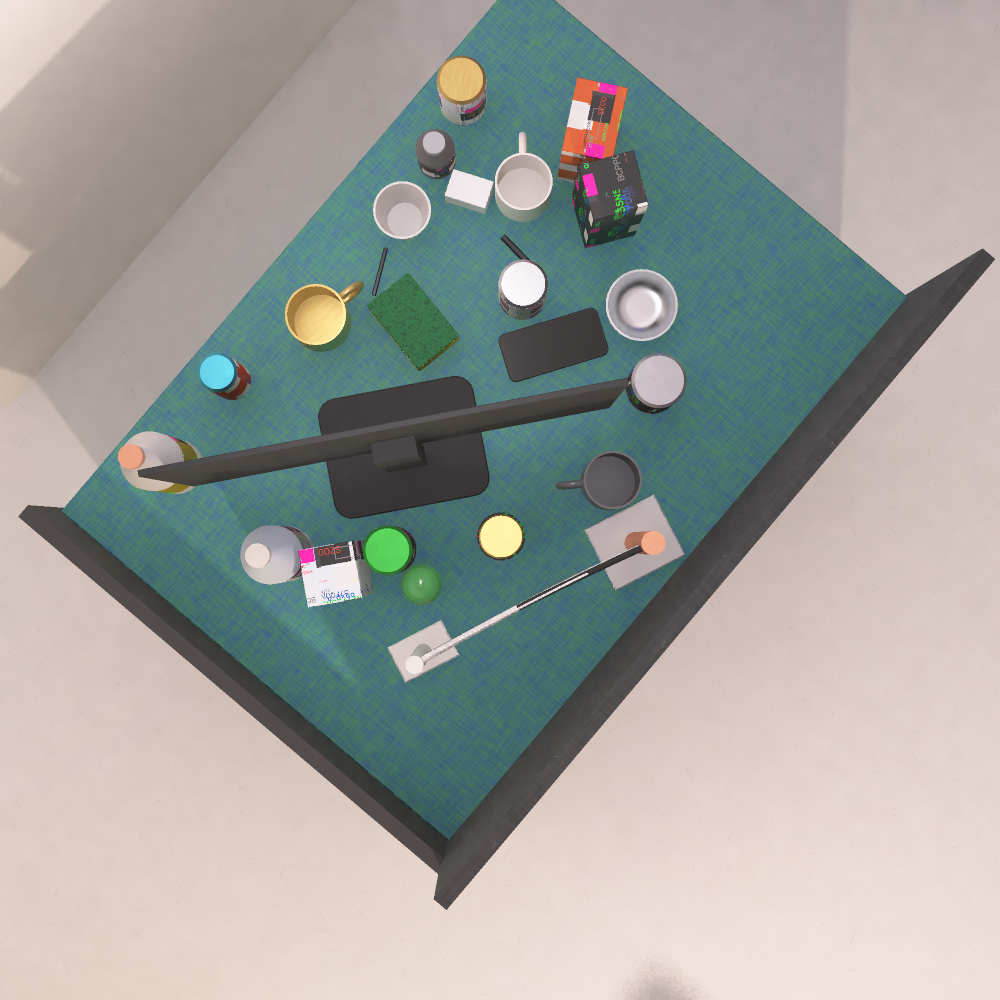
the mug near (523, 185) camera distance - 2.40 m
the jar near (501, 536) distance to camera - 2.23 m
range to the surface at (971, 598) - 3.00 m
